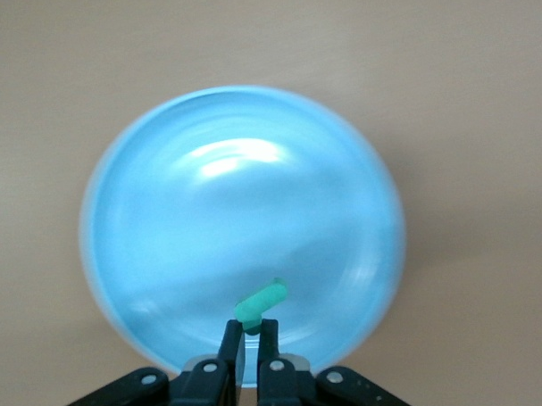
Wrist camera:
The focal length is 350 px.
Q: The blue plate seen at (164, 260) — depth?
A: About 24 cm from the camera.
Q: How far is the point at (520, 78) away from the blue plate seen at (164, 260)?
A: It's about 26 cm.
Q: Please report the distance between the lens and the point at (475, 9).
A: Roughly 21 cm from the viewpoint.
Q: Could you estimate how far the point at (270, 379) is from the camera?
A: Estimated at 11 cm.
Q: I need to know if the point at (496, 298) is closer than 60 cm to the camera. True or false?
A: true
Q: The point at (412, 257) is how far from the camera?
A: The depth is 24 cm.
